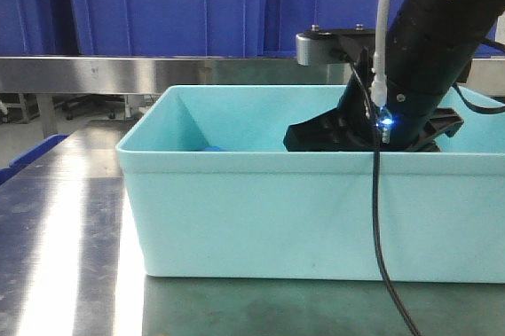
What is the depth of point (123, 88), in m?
0.725
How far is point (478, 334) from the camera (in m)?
0.328
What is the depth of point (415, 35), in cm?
27.7
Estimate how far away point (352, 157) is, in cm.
27.1
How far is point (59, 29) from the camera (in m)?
0.842
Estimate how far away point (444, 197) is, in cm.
28.5
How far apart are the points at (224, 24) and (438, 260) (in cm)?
59.9
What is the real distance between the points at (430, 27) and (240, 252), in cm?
18.9
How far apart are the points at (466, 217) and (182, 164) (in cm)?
19.2
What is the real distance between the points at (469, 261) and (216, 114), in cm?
30.5
